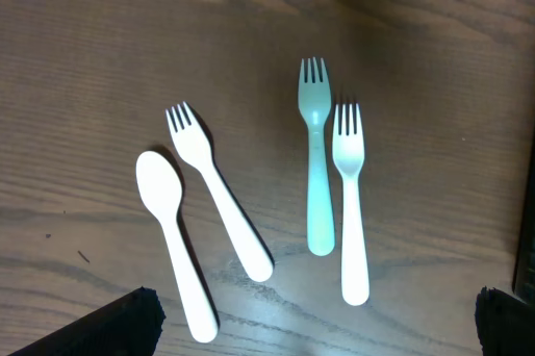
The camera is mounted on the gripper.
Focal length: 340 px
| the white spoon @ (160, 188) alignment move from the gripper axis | 0.12 m left, 0.05 m down |
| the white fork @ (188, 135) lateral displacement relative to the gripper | 0.10 m left |
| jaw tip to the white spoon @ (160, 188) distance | 0.22 m |
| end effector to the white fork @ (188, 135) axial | 0.19 m |
